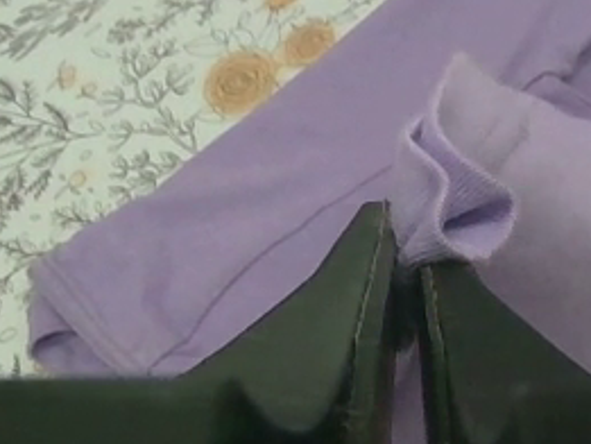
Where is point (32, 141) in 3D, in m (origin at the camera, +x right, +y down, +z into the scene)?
(-0.139, -0.044, 0.493)

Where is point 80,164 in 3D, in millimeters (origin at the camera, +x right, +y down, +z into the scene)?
(-110, -31, 475)

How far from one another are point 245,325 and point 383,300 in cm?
29.1

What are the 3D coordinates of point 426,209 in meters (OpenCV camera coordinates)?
(0.018, -0.002, 0.124)

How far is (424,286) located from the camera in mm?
113

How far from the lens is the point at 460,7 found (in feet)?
1.36

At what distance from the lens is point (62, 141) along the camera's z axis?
1.592ft

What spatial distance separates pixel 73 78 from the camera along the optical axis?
1.643ft

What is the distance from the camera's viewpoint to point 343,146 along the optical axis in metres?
0.41

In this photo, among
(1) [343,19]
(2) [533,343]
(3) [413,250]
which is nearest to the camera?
(2) [533,343]

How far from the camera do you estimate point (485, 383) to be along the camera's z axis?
78 millimetres

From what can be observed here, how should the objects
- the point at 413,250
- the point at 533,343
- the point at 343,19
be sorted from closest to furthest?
the point at 533,343, the point at 413,250, the point at 343,19

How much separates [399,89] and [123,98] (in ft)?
0.51

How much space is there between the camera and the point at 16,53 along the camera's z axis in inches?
20.65

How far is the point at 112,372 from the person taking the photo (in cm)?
41.1

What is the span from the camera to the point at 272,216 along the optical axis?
0.41 metres

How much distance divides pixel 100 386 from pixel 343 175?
374 millimetres

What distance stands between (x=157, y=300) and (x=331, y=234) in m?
0.08

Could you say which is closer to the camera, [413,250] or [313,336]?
[313,336]

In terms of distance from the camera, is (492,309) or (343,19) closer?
(492,309)

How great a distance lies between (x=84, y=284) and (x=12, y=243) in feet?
0.22
